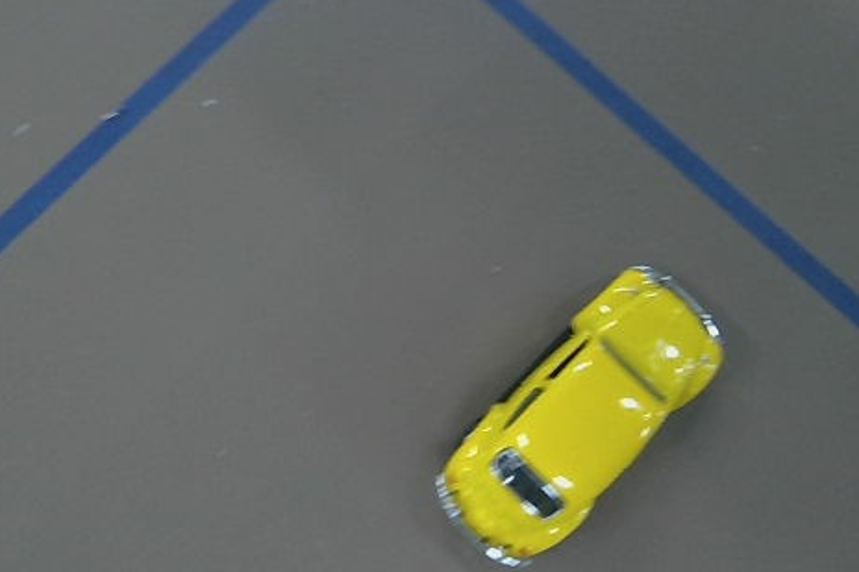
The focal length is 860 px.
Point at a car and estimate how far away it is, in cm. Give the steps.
Pixel: (524, 478)
Opposite edges: (529, 370), (629, 464)
Size in the image = sqrt((629 - 529)^2 + (464 - 370)^2) = 137 px
Actual size: about 4.5 cm
Depth = focal length * actual size / size in the image = 860 * 4.5 / 137 = 28.2 cm
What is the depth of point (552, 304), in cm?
31.9
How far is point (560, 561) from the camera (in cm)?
30.3
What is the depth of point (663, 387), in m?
0.285
